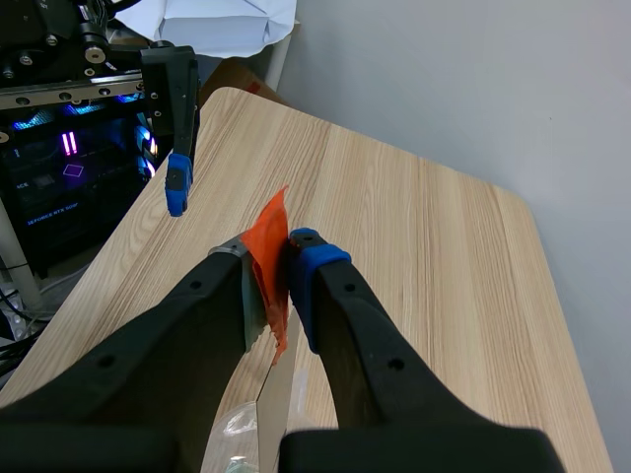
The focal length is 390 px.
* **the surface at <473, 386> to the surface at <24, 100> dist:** 46.7cm
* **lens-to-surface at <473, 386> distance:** 42.9cm
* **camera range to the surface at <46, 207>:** 96.8cm
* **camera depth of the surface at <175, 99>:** 20.1cm
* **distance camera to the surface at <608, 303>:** 66.8cm
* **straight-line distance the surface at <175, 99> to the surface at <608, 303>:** 77.0cm
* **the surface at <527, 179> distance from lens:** 68.8cm
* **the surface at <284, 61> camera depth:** 99.1cm
